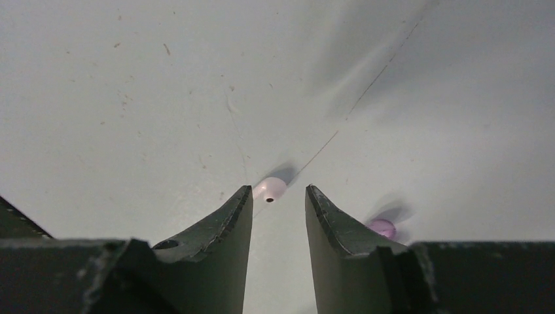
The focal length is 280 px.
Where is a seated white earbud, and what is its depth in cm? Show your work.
Pixel: (270, 189)
Edge pixels: (261, 181), (277, 198)
Size in pixels = sqrt((277 - 261)**2 + (198 - 181)**2) = 23 px
Real size ~ 1.7 cm
Distance from the camera = focal length * real size / size in pixels = 280 * 1.7 / 23 = 20.7 cm
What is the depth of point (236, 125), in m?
0.19
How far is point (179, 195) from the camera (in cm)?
22.7
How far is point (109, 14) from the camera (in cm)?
18.1
